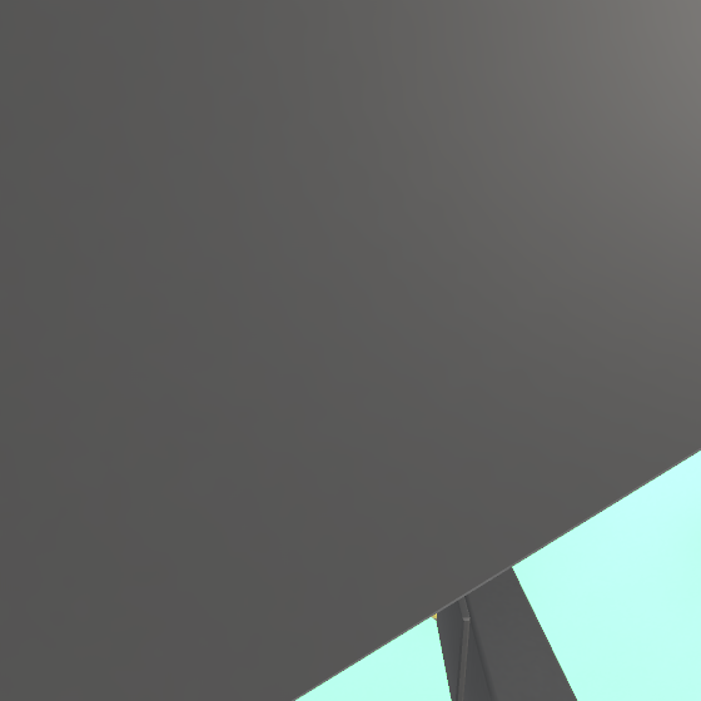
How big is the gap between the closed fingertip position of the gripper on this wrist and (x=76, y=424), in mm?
82

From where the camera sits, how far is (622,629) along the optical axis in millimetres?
116

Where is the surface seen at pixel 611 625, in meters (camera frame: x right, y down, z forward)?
(0.053, 0.056, 0.116)

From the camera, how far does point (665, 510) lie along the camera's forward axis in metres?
0.106

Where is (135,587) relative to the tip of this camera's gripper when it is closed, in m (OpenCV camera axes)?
(-0.004, -0.029, -0.073)

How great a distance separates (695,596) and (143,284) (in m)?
0.137

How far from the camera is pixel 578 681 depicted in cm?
12.1

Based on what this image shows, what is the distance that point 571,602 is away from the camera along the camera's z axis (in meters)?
0.114

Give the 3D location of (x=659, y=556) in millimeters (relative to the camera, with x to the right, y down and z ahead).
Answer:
(60, 40, 110)

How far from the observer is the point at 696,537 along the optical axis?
109 mm

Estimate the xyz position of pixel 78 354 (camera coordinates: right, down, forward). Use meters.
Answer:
(-0.005, 0.000, 0.009)

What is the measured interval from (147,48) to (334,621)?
0.035 feet

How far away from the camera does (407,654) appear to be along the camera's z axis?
0.385ft

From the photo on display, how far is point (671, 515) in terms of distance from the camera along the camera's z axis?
0.107 metres

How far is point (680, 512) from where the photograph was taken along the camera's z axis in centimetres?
10.7

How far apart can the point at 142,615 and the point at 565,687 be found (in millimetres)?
61

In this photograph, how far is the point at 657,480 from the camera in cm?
10.4
